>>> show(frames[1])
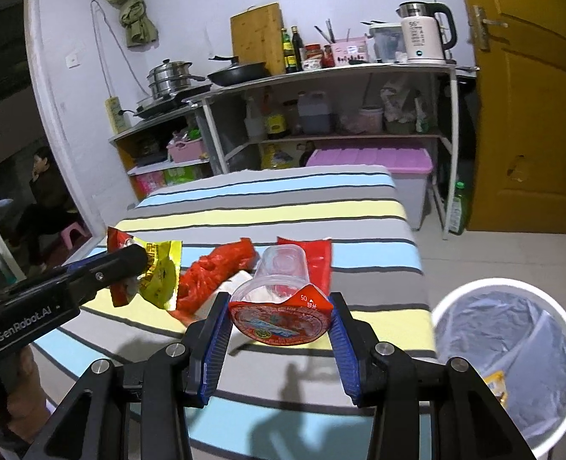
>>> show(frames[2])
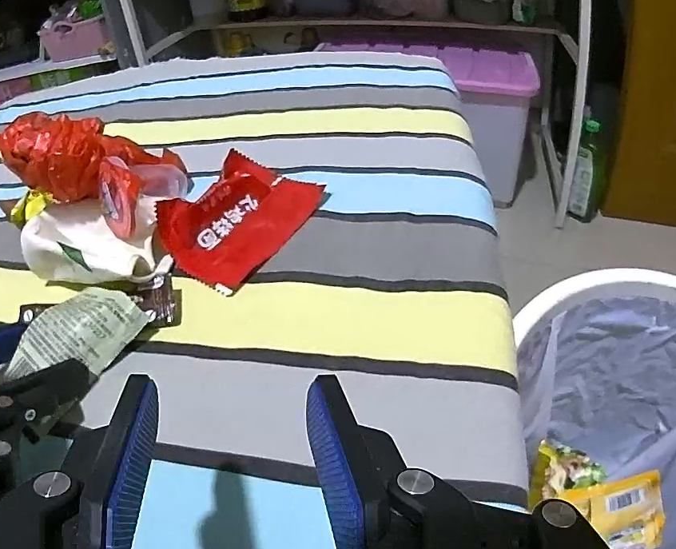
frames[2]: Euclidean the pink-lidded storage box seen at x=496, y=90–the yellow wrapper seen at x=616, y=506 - 83.0 centimeters
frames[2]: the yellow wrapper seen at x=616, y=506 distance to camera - 30.2 centimeters
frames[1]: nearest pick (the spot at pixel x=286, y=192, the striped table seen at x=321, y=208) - the striped table seen at x=321, y=208
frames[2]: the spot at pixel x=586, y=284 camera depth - 28.8 centimeters
